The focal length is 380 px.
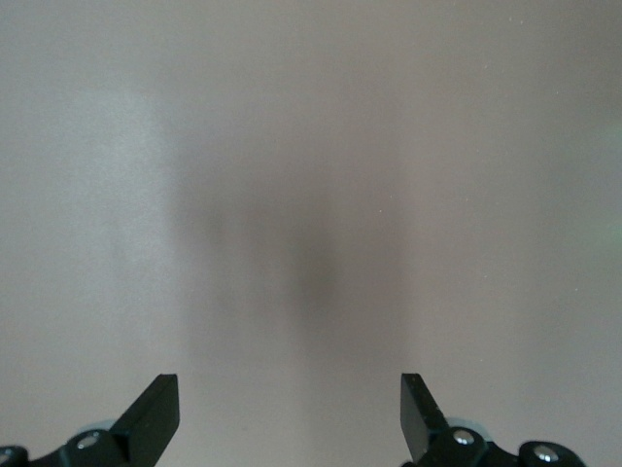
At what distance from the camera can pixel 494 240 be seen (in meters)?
0.43

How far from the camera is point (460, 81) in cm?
40.1

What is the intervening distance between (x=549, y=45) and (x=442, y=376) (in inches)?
15.77

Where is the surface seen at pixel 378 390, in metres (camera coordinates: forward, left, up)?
(0.409, -0.070, -0.166)

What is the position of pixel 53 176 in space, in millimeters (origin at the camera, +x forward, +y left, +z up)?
(300, 209, 49)

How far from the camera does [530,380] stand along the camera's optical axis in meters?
0.47

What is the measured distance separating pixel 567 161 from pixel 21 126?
1.841 feet

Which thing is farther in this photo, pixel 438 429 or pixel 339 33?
pixel 339 33

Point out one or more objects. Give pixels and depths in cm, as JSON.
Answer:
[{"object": "bench", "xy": [311, 146], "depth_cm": 36.0}]

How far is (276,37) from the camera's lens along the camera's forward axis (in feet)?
1.12

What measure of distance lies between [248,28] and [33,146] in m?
0.20

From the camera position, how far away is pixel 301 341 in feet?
1.24

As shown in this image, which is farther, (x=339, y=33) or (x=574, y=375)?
(x=574, y=375)

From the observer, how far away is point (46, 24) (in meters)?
0.29

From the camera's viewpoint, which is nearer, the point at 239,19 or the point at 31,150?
the point at 31,150

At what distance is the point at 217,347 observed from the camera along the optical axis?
0.35 metres

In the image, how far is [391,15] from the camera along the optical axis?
37.1 centimetres
